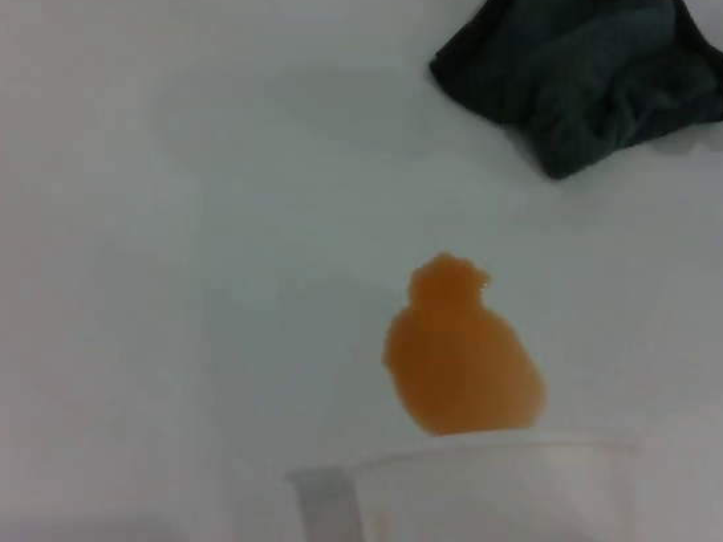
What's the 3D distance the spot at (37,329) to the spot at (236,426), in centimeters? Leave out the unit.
6.4
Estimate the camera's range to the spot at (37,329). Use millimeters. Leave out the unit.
231
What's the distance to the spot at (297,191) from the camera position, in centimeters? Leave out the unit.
27.6
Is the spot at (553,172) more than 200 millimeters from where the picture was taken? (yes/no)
yes
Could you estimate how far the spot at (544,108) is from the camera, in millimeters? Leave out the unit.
302
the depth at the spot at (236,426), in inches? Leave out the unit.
9.1
